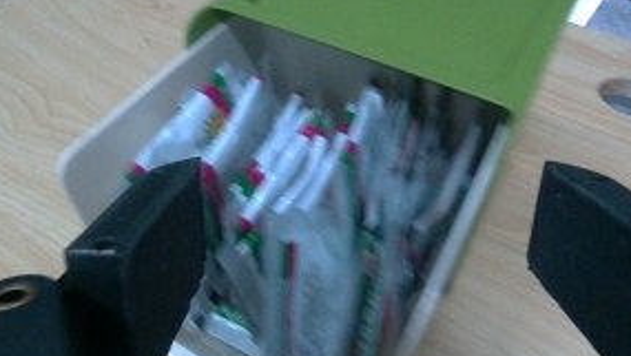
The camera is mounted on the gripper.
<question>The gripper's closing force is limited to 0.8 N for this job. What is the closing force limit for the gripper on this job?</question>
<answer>The closing force limit is 0.8 N.</answer>
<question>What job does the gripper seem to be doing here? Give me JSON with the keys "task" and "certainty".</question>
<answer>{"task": "probably picking a packet out of the box or putting one in", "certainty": "medium"}</answer>
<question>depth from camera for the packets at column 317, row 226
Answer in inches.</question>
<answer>6.5 inches.</answer>
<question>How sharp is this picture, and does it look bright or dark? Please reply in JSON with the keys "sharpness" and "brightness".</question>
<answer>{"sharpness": "blurry", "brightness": "bright"}</answer>
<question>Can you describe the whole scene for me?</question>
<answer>A pale box with a green lid or flap sits on a light wood-grain surface, filled with many slim packets in white, red and green. Dark gripper fingers reach in from the left and right sides of the view.</answer>
